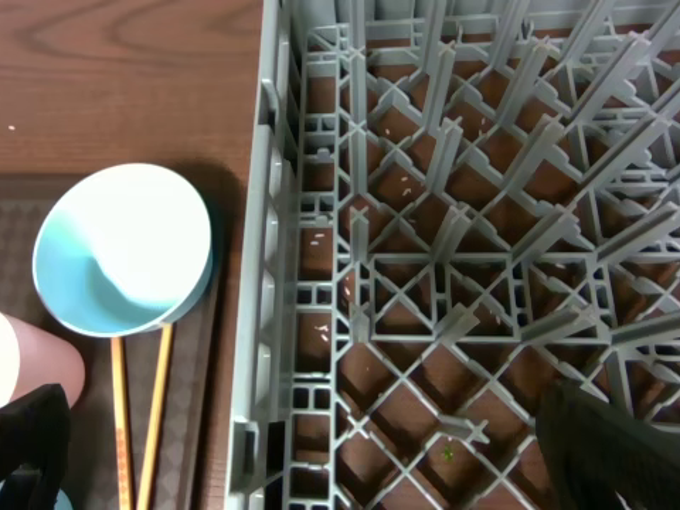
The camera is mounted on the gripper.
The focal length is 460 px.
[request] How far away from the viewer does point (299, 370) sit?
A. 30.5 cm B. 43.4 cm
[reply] A
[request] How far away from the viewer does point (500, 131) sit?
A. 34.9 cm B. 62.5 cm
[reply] A
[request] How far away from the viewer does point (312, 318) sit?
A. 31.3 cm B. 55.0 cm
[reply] A
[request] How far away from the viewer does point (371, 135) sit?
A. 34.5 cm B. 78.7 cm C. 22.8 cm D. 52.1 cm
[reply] A
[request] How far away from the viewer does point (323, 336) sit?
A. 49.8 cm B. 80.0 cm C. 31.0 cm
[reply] C
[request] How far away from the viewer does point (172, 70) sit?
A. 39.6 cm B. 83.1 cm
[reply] A
